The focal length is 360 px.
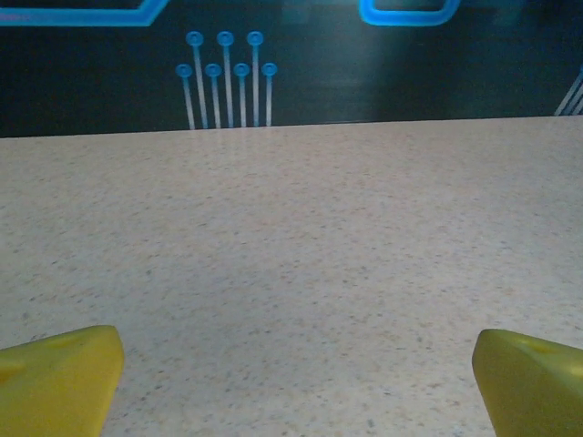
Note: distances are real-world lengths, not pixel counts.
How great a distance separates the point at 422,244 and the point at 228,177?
24.3cm

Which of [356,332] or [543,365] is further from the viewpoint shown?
[356,332]

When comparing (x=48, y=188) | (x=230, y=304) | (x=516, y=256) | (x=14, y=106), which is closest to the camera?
(x=230, y=304)

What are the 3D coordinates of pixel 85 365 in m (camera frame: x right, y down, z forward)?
(-0.047, 0.033, 0.079)

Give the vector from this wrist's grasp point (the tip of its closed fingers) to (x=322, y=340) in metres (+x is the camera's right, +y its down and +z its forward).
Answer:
(0.026, 0.071, 0.210)

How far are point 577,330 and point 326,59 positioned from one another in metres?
0.41

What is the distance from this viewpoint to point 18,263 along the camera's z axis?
33.9 centimetres

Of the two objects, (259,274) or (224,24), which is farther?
(224,24)

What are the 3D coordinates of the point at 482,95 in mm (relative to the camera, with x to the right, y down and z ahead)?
(303, -195, 558)

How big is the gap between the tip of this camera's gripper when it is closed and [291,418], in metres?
0.20

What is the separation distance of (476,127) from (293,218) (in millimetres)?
370

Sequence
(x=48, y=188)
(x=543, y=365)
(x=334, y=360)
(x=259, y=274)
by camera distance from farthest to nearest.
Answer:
1. (x=48, y=188)
2. (x=259, y=274)
3. (x=334, y=360)
4. (x=543, y=365)

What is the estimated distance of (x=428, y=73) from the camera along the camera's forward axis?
20.28 inches

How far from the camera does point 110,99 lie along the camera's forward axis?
464mm

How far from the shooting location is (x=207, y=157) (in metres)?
0.47

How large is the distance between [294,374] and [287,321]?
1.83 inches

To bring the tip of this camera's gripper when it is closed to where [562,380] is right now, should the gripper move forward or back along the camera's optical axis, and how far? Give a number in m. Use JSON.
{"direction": "back", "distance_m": 0.027}

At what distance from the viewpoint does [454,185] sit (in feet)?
1.51

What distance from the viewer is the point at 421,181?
46.2cm

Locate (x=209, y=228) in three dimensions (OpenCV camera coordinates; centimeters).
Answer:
(-8.8, 1.1, 38.5)

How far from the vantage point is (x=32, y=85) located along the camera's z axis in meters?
0.44

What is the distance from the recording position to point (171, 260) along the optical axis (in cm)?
35.2

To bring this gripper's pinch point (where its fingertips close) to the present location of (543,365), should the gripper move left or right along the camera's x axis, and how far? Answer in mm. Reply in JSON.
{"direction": "right", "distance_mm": 49}

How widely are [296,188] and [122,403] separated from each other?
28.1cm

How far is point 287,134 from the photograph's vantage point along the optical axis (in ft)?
1.70

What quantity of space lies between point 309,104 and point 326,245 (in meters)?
0.24

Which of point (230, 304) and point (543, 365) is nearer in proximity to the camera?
point (543, 365)
